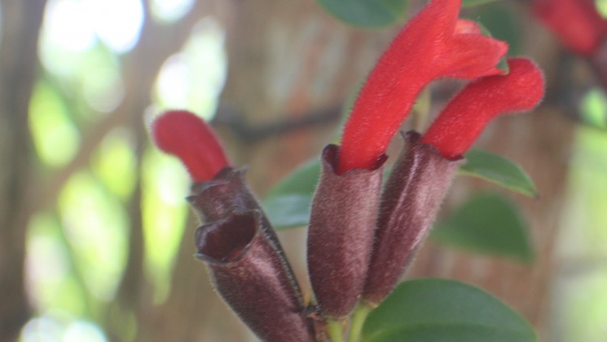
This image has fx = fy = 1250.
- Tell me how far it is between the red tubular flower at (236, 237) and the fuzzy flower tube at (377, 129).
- ~2.6 centimeters
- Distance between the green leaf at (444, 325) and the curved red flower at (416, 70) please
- ~3.8 centimeters
